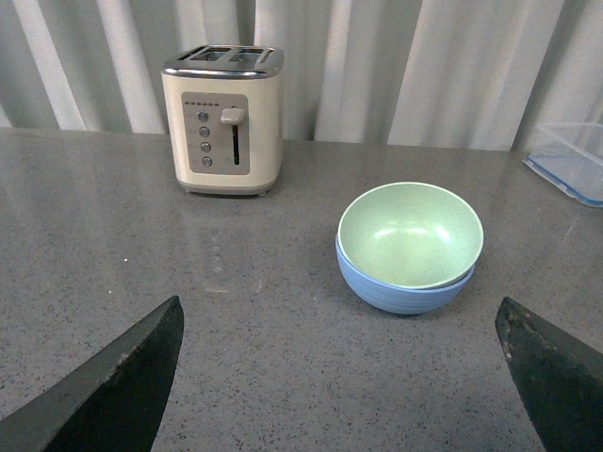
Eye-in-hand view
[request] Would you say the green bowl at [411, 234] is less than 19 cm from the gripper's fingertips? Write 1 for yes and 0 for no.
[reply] 0
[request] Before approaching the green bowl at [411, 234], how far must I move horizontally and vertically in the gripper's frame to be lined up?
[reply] right 11.3 cm; down 14.2 cm
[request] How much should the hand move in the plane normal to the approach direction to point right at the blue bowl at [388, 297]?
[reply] right 6.8 cm; down 14.7 cm
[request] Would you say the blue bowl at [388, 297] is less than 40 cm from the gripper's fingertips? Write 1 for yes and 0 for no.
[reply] 1
